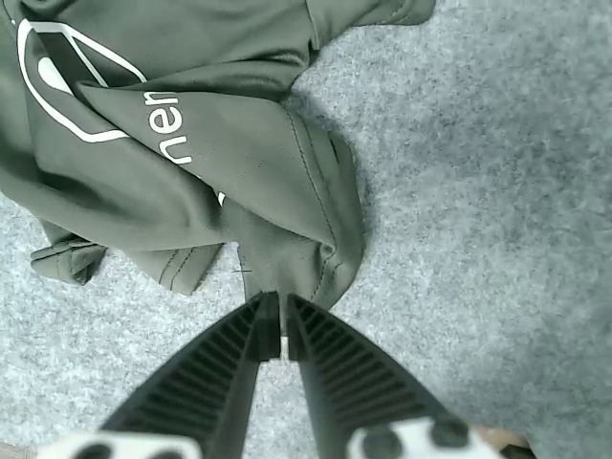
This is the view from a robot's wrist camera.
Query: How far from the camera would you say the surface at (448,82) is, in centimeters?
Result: About 17.6 cm from the camera.
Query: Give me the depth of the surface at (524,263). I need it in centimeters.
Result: 19.0 cm from the camera.
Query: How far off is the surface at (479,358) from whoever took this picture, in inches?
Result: The camera is 7.8 in from the surface at (479,358).
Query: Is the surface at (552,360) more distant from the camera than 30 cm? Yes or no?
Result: no
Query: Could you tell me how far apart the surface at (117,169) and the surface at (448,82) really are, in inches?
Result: They're about 5.3 in apart.
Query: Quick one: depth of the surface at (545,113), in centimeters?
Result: 17.7 cm from the camera.
